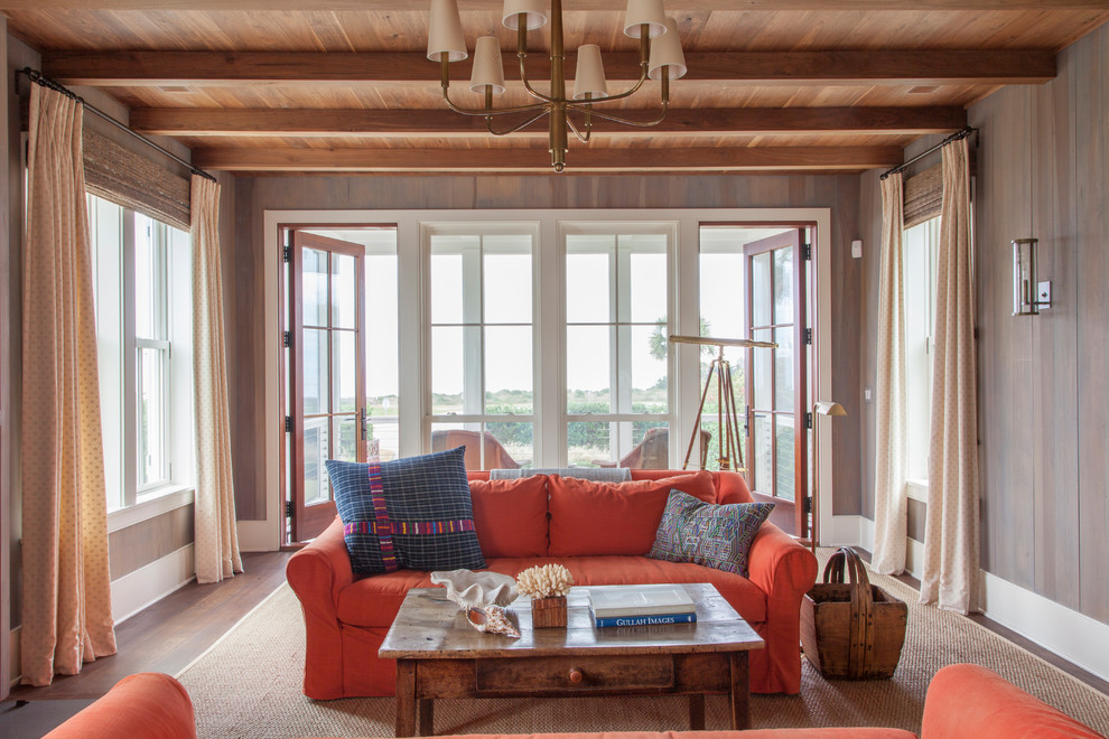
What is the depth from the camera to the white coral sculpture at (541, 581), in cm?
209.2
